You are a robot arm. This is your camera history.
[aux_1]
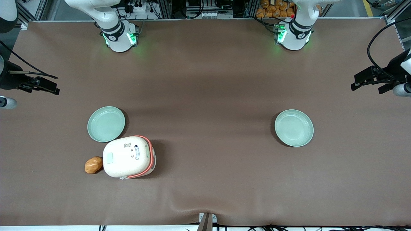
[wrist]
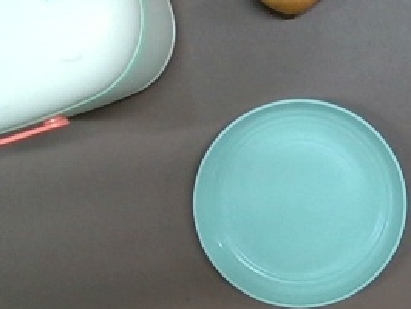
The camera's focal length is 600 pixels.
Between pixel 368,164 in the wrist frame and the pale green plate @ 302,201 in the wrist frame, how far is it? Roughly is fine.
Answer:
~3 in
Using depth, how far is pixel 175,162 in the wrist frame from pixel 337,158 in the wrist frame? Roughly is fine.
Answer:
~6 in
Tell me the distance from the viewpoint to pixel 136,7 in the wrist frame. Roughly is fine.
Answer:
~16 in
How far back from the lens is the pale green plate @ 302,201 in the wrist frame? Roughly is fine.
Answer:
~22 in
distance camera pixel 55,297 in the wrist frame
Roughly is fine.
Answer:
~24 in
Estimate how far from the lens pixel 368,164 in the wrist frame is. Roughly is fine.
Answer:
~21 in
